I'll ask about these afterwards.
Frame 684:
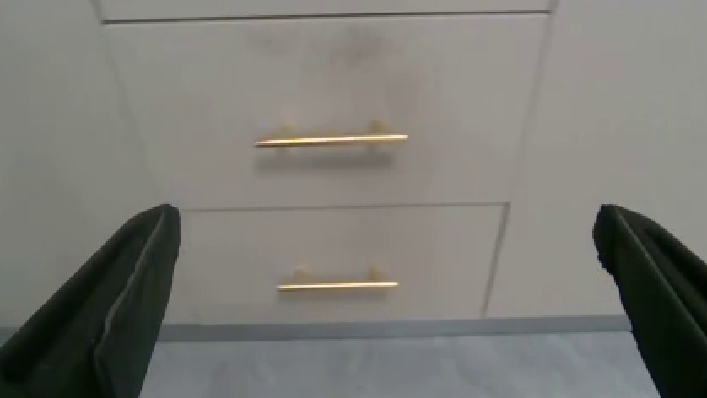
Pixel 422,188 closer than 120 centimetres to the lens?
yep
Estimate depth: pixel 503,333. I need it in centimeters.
82.9 centimetres
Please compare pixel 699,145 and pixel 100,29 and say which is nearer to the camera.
pixel 100,29
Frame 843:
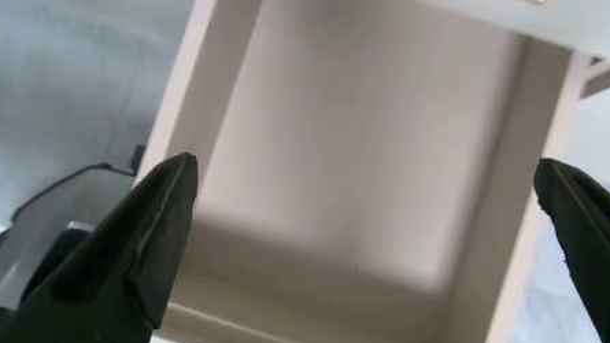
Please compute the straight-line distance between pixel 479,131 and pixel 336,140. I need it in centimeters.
16.8 centimetres
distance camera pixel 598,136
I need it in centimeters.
54.9 centimetres
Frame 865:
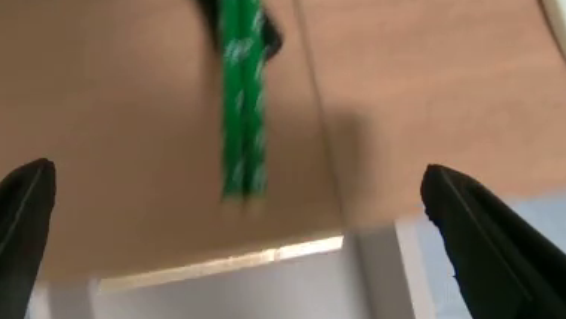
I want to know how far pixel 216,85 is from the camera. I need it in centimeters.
18.5 centimetres
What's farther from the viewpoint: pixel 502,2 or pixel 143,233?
pixel 502,2
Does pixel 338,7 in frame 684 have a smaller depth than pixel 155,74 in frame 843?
yep
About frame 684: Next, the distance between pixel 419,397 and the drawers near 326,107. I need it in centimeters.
43.0 centimetres
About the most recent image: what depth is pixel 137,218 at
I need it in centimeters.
17.2 centimetres
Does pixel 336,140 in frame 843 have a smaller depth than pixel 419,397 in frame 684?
yep
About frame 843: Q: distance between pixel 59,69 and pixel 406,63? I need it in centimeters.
72.6 centimetres
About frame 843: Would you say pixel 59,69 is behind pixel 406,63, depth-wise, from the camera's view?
yep
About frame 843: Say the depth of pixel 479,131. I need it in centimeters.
51.4 centimetres
